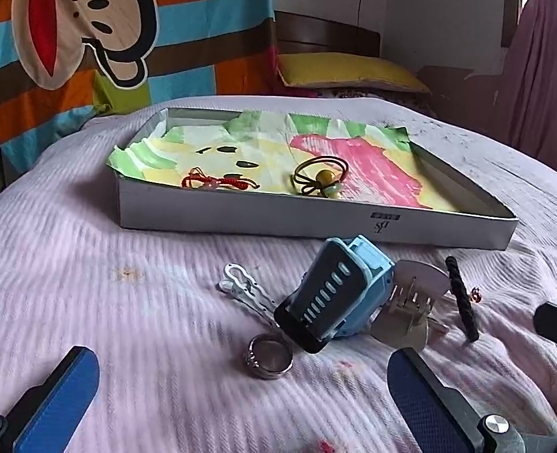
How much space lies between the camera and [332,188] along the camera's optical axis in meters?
0.292

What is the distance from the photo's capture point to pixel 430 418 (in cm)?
7.7

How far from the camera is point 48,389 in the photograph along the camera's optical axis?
0.070m

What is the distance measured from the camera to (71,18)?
103.1cm

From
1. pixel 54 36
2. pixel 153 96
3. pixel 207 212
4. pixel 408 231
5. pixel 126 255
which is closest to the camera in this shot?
pixel 126 255

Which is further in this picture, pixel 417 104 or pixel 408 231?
pixel 417 104

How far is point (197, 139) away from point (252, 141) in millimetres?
67

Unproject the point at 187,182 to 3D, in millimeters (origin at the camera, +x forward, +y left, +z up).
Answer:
(290, 78, 38)

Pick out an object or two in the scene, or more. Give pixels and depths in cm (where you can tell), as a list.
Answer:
- pink ribbed bedspread (35, 287): 12.6 cm
- white hair clip (242, 287): 17.9 cm
- shallow grey cardboard tray (306, 218): 23.2 cm
- yellow bead (319, 179): 29.8 cm
- silver ring (271, 354)
- light blue plastic wristwatch (340, 304): 13.9 cm

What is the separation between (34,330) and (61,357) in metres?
0.019

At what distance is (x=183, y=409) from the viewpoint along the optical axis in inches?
4.10

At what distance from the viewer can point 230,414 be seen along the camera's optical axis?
4.29 inches

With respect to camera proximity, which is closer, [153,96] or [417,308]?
[417,308]

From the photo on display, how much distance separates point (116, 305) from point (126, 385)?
1.80 inches

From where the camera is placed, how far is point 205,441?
0.315 feet

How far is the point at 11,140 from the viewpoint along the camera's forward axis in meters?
1.028

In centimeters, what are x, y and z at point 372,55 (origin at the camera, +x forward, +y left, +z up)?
(180.1, -56.3, 99.3)

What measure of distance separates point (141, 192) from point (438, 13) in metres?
1.802
